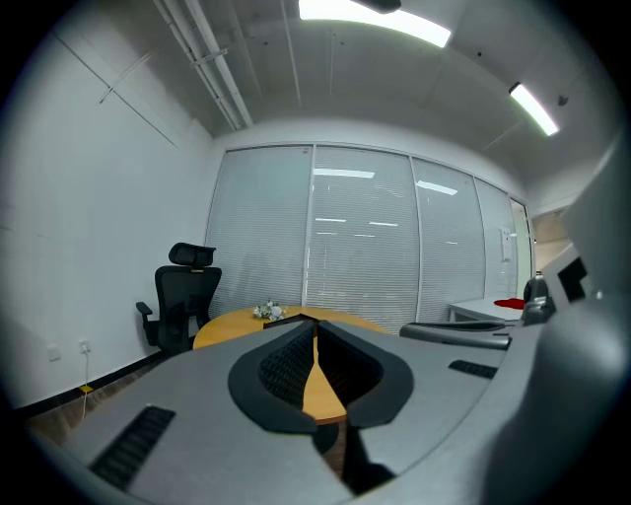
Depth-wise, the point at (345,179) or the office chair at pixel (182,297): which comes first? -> The office chair at pixel (182,297).
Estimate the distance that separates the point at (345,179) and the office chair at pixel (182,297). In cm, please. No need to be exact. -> Estimated: 161cm.
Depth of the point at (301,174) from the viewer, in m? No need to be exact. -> 1.32m, roughly.
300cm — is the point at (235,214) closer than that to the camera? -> yes
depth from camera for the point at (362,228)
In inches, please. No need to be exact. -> Depth: 49in.
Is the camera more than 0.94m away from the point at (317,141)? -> yes
